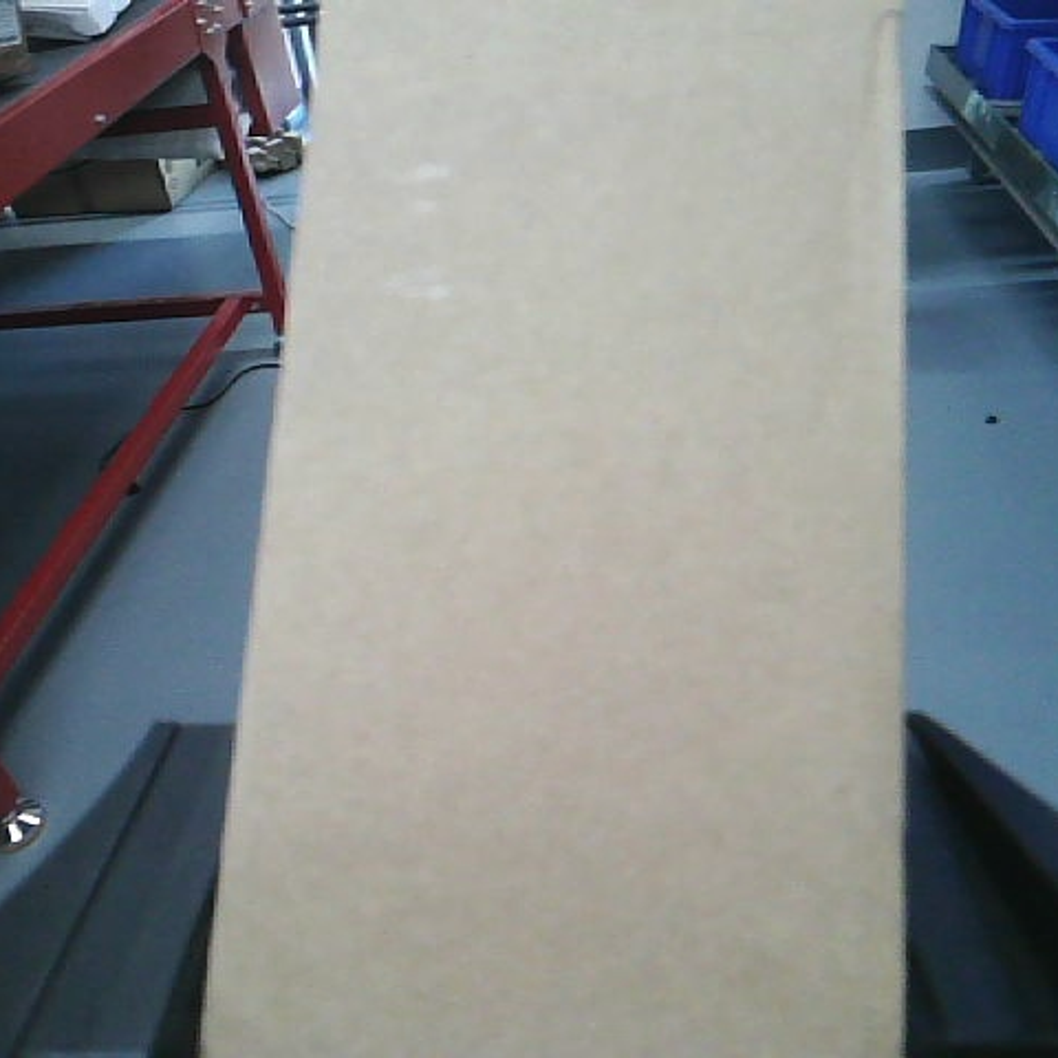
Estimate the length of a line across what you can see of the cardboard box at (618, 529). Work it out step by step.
Real size ~ 4.5 cm
Opposite edges: (263, 529), (900, 529)
Size in the image = 900 - 263 = 637 px
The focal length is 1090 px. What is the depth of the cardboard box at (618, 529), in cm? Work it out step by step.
Depth = focal length * real size / size in the image = 1090 * 4.5 / 637 = 7.7 cm
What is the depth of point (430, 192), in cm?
8.4
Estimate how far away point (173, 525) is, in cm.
196.2
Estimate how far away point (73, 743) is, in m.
1.52
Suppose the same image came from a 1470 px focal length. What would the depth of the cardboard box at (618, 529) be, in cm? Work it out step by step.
Depth = focal length * real size / size in the image = 1470 * 4.5 / 637 = 10.4 cm
